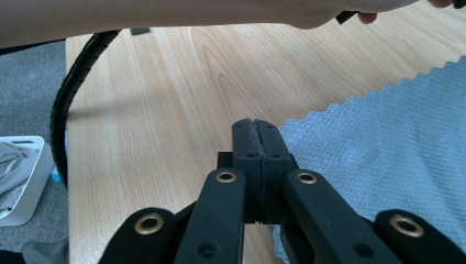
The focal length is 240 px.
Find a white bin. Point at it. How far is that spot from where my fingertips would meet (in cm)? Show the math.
Where the fingertips would meet: pixel (251, 145), depth ≈ 11.2 cm
White bin: pixel (21, 182), depth ≈ 79.9 cm
Forward = object depth − fingertip depth = 79.9 − 11.2 = 68.7 cm
Right of the fingertips ≈ -72.0 cm
Down from the fingertips ≈ 16.3 cm
Total distance = √(forward² + right² + down²) = √(68.7² + (-72.0)² + 16.3²) = 100.8 cm
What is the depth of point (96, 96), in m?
0.213
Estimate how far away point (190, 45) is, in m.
0.262
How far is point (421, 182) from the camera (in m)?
0.164
